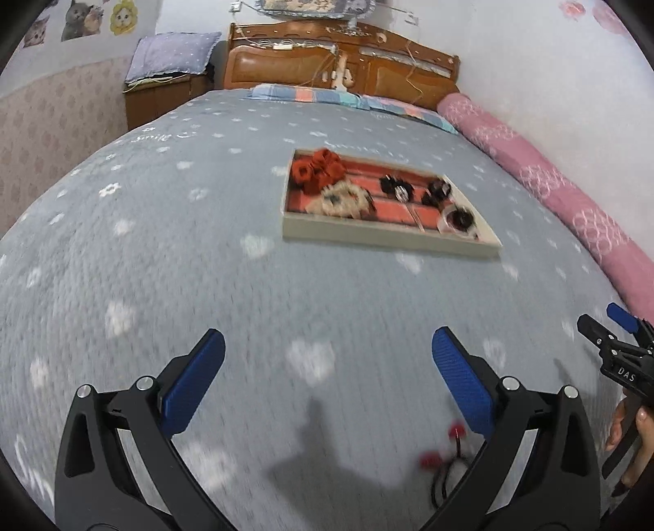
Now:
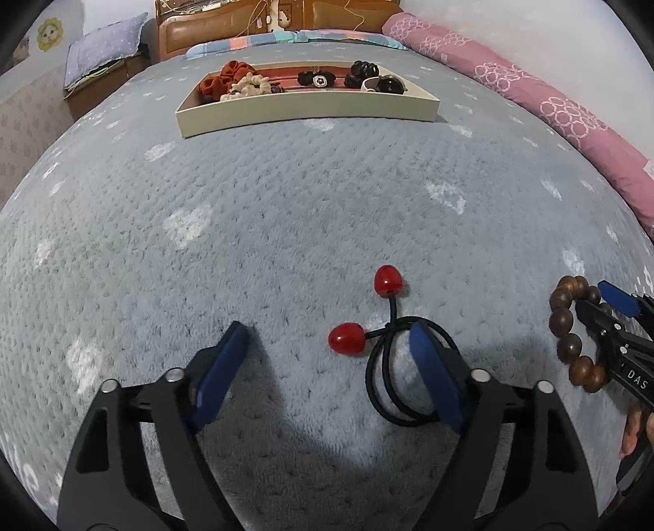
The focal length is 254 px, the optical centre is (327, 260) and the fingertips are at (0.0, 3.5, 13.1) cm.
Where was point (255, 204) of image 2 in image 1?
[370, 353]
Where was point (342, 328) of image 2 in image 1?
[426, 454]
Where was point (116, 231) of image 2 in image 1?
[229, 342]
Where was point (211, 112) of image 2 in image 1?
[318, 227]
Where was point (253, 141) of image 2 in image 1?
[357, 274]
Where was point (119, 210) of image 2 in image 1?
[226, 315]
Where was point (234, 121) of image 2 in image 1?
[334, 237]
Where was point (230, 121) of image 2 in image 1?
[332, 239]
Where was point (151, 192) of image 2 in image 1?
[263, 308]
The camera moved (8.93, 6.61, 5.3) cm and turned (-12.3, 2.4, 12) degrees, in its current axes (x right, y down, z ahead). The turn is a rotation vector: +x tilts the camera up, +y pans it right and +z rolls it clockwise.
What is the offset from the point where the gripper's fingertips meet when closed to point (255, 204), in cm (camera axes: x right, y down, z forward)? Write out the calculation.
In image 1: (370, 353)
Lens distortion: too large to triangulate
Estimated depth ≈ 16.6 cm
Right of the camera ≈ -4.9 cm
Down from the camera ≈ -3.9 cm
From the fingertips = (right, down, depth) - fingertips = (-4.9, -3.9, 16.6) - (0.0, 3.5, 13.1) = (-4.9, -7.4, 3.5) cm
Between the fingers? no
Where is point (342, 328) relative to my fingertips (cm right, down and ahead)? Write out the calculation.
In image 1: (426, 454)
Lens distortion: too large to triangulate
Estimated depth ≈ 10.6 cm
Right of the camera ≈ 0.7 cm
Down from the camera ≈ 3.0 cm
From the fingertips = (right, down, depth) - fingertips = (0.7, 3.0, 10.6) - (0.0, 3.5, 13.1) = (0.7, -0.5, -2.5) cm
Between the fingers? maybe
